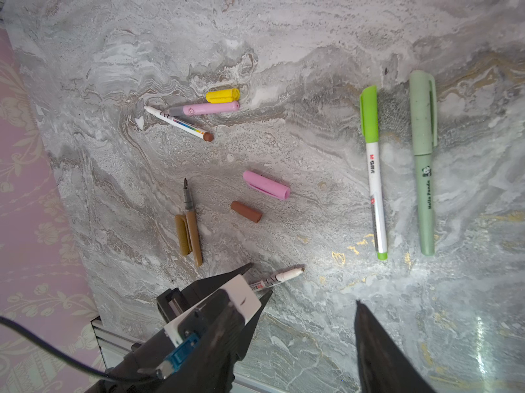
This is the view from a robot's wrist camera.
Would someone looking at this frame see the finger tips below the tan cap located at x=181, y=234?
Yes.
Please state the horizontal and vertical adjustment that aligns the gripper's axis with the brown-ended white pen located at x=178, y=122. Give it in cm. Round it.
Left by 15 centimetres, then up by 3 centimetres.
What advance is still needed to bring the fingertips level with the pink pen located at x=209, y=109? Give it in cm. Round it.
Around 21 centimetres.
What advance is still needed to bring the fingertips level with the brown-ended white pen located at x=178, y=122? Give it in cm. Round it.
Around 23 centimetres.
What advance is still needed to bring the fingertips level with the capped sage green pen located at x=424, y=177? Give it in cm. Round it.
Around 10 centimetres.
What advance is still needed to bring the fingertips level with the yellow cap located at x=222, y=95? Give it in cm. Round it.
Around 20 centimetres.
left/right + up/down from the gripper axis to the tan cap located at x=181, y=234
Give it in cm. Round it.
Left by 16 centimetres, then down by 11 centimetres.
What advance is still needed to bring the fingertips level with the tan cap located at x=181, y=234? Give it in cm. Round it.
Around 20 centimetres.
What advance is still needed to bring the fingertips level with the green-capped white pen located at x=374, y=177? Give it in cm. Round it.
Around 11 centimetres.
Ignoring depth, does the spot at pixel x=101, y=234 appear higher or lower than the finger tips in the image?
Higher.
